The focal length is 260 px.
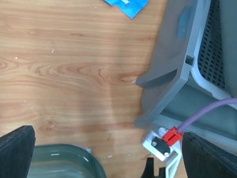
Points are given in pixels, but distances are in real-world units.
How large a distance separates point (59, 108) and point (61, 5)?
0.636 feet

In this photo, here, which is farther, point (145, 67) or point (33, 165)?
point (145, 67)

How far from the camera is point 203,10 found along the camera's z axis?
0.383m

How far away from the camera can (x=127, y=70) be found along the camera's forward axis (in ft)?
1.668

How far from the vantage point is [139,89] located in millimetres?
510

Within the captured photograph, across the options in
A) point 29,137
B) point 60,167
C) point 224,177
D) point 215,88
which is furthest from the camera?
point 60,167

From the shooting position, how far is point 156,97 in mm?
427

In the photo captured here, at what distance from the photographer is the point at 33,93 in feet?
1.443

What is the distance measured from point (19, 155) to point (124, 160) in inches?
14.63

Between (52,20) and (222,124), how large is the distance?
411 mm

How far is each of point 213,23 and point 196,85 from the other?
12.8 cm

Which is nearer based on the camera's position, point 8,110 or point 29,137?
point 29,137

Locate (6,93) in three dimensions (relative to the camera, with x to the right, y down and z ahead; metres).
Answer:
(-0.190, 0.007, 0.425)

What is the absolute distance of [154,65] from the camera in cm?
50.2

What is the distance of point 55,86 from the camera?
0.456m

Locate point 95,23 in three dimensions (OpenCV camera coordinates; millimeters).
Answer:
(-46, -126, 502)

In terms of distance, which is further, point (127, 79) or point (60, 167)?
point (127, 79)

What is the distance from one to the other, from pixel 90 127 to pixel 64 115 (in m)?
0.052

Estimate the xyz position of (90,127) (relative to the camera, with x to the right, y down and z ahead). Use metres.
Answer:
(-0.053, 0.070, 0.464)

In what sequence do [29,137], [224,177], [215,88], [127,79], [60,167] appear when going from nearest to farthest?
[224,177]
[29,137]
[215,88]
[60,167]
[127,79]

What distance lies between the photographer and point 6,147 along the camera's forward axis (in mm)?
108

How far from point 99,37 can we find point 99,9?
5.8 cm

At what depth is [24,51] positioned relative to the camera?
17.61 inches
